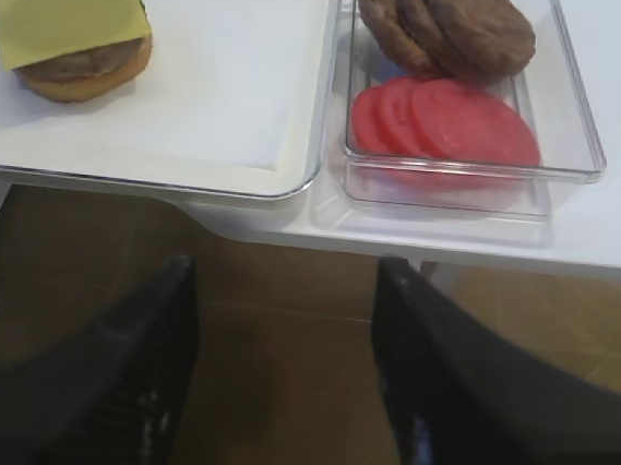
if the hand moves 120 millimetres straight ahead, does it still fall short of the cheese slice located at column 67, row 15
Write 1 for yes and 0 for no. 1
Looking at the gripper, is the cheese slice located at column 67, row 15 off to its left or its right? left
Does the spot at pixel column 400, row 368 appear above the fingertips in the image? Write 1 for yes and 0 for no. 0
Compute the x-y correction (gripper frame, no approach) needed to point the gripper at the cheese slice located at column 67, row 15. 141 millimetres left, 43 millimetres up
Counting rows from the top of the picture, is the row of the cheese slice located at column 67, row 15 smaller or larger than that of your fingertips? smaller
